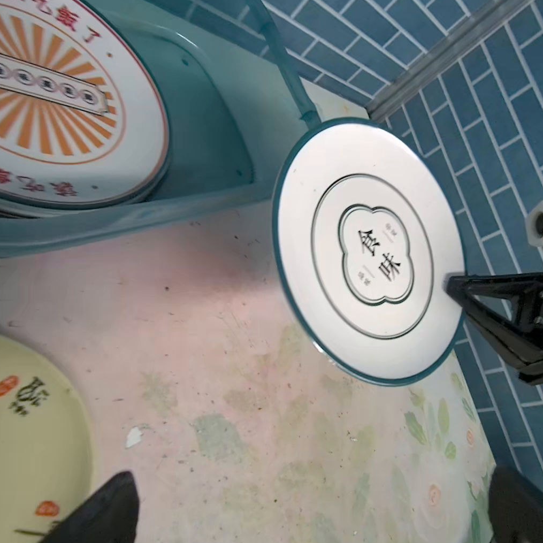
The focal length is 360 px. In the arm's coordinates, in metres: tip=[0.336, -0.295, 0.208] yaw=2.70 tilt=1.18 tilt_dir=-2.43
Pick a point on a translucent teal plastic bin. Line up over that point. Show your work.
Translucent teal plastic bin: pixel (238, 105)
Going straight down, the gripper lands at: (84, 489)
Gap right in the image ~ 0.053 m
Gap up in the image ~ 0.377 m
Image right, in the arm's axes = (cos(yaw), sin(yaw)) = (cos(2.70), sin(2.70)) = (-0.904, 0.427)
Image up, in the arm's axes = (-sin(yaw), cos(yaw)) = (-0.427, -0.904)
Move = gap right * image right + gap up * image up = 0.053 * (-0.904, 0.427) + 0.377 * (-0.427, -0.904) = (-0.209, -0.318) m
Target = tip + move = (0.336, -0.295) + (-0.209, -0.318) = (0.127, -0.613) m
Distance to move = sqrt((-0.209)**2 + (-0.318)**2) = 0.381 m
Lined up before the move (within 0.02 m)? 0.381 >= 0.02, so no
